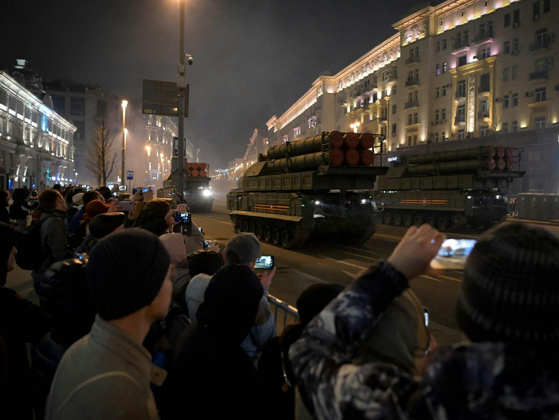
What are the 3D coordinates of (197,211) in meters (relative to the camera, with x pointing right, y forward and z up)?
(-6.50, 33.65, -0.16)

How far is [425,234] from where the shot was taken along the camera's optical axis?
139 cm

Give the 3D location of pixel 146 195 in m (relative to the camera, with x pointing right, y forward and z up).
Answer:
(-3.31, 10.49, 0.36)

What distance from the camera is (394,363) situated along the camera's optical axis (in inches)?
51.6

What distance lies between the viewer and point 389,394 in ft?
3.52

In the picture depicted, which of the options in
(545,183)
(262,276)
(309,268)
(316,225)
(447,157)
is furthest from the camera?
(545,183)

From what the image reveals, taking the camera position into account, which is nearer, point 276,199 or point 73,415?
point 73,415

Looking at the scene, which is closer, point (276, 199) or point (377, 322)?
point (377, 322)

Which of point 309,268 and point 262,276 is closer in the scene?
point 262,276

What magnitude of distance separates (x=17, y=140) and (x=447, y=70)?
4757 cm

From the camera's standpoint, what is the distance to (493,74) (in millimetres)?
39136

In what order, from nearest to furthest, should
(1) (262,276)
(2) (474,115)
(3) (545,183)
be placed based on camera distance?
(1) (262,276) < (3) (545,183) < (2) (474,115)

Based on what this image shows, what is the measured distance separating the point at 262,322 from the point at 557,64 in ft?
133

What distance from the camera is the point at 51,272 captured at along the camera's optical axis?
248 centimetres

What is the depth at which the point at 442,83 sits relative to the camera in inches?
1782

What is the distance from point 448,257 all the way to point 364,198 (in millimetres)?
13317

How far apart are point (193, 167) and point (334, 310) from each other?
33757 millimetres

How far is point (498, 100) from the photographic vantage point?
38384 mm

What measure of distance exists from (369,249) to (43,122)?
5699cm

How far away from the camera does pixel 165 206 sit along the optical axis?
5.42m

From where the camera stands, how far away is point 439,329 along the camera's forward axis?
19.7 ft

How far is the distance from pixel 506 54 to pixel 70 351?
44884 mm

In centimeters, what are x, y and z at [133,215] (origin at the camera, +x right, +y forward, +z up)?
(-267, 775, -11)
